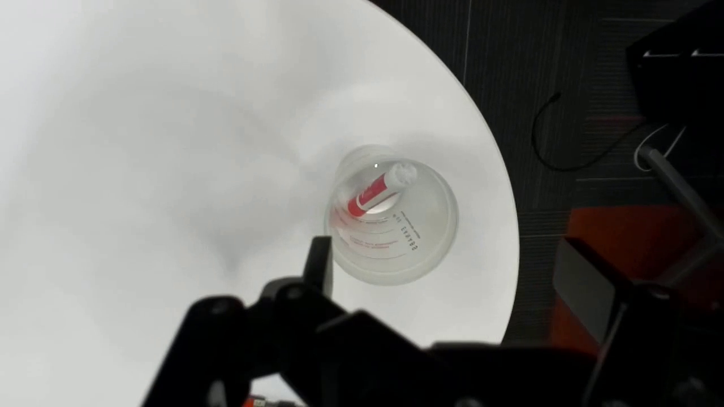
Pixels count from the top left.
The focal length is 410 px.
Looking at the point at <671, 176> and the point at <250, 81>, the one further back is the point at <671, 176>.
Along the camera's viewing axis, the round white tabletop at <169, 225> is thirty-eight centimetres out.
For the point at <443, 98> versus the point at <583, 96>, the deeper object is the point at <583, 96>.
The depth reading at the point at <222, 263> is thirty-nine centimetres.
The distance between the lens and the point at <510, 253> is forty-two centimetres.
